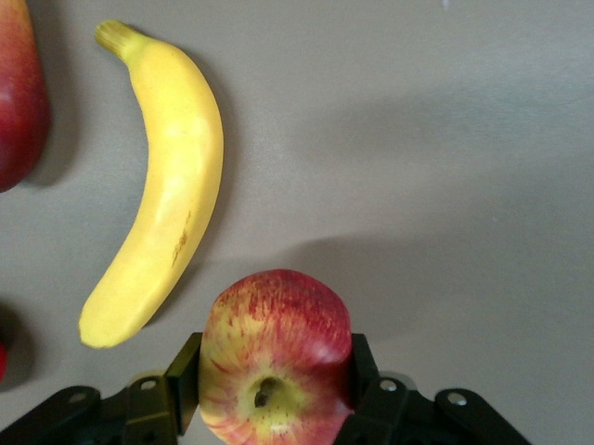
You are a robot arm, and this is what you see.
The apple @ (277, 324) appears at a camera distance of 13.3 centimeters.
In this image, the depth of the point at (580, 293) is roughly 21.8 centimeters.
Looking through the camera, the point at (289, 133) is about 21.1 centimeters away.
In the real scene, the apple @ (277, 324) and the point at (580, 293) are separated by 19.8 centimeters, point to point.
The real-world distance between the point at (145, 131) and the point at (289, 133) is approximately 8.7 centimeters.
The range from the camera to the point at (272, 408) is 13.6 centimeters.
